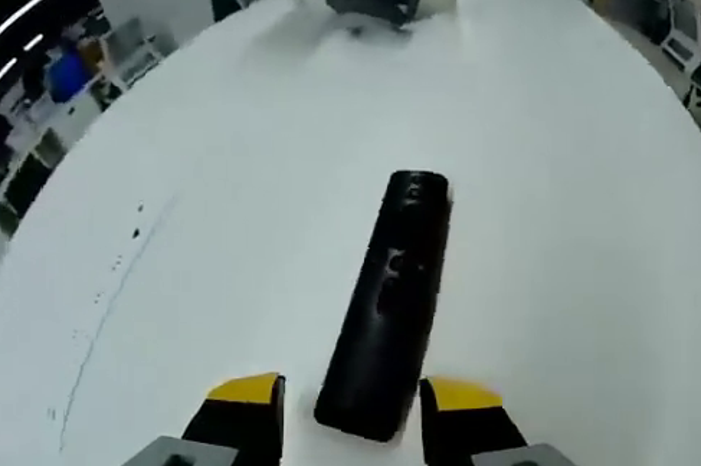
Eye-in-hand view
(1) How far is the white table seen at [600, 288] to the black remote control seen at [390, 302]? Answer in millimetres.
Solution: ~127 millimetres
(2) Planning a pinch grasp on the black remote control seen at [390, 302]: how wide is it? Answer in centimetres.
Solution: About 4.1 centimetres, judging by the image.
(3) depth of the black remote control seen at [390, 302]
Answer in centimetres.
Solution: Approximately 14.1 centimetres.
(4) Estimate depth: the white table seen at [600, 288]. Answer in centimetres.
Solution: The depth is 13.2 centimetres.
